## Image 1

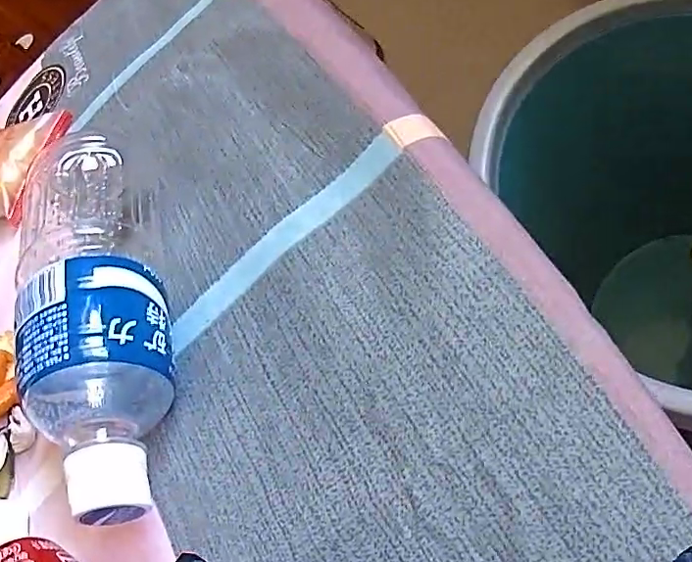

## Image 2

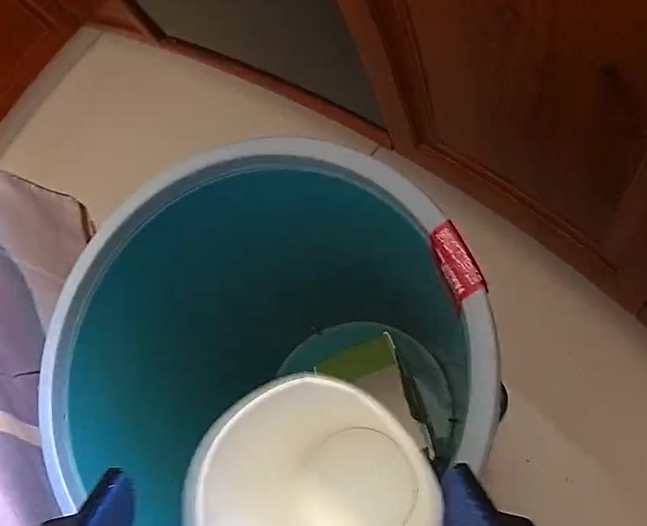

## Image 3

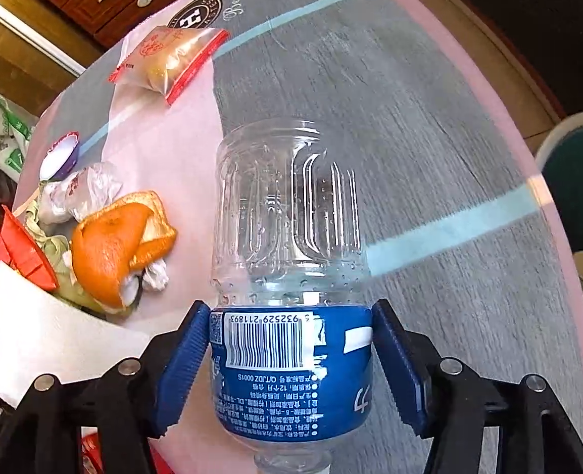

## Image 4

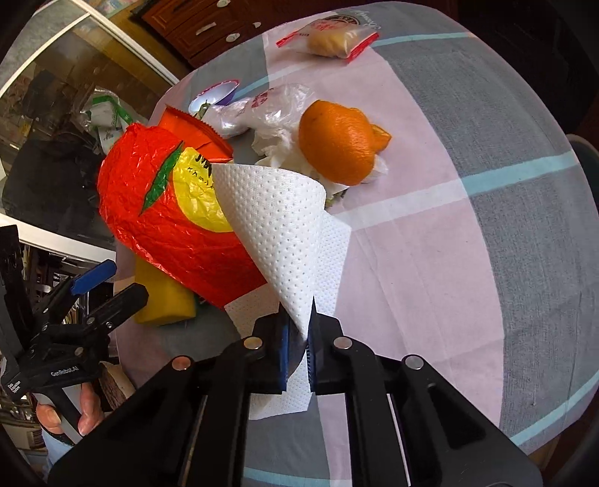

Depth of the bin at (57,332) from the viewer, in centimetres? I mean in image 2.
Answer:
22.9
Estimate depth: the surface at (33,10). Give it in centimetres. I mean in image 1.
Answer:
112.6
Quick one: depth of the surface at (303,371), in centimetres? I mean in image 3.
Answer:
8.1
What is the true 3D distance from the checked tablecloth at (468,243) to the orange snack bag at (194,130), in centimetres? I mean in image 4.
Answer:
20.4
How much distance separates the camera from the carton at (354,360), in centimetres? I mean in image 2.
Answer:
31.0
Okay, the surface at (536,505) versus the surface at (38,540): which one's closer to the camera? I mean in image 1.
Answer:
surface at (536,505)
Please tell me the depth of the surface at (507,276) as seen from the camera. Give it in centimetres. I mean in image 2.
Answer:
59.2
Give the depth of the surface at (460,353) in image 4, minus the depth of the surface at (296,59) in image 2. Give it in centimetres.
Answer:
-48.2
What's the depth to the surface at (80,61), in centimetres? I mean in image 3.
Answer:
89.0
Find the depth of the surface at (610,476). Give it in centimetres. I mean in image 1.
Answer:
14.2
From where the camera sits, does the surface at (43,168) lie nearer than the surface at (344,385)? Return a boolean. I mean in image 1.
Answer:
False
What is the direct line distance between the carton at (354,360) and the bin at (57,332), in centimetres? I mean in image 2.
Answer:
18.9
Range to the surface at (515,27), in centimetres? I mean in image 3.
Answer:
43.8
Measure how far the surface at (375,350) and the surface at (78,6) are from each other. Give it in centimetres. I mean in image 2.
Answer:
120.6
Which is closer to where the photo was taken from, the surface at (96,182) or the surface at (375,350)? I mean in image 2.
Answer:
surface at (375,350)
